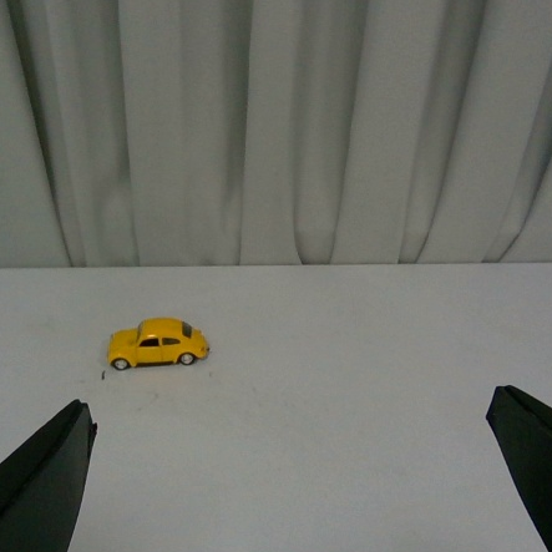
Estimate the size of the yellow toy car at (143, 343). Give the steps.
Real size ≈ 9.7 cm
Edge pixels: (109, 346), (204, 339)
Apparent size = √((204 - 109)² + (346 - 339)²) = 95 px
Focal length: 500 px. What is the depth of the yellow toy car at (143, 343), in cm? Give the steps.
Distance from the camera = focal length × real size / apparent size = 500 × 9.7 / 95 = 51.1 cm
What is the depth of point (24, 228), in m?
0.62
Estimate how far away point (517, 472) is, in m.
0.09
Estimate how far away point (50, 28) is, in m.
0.50
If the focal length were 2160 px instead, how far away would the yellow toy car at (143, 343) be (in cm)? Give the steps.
Distance from the camera = focal length × real size / apparent size = 2160 × 9.7 / 95 = 220.5 cm
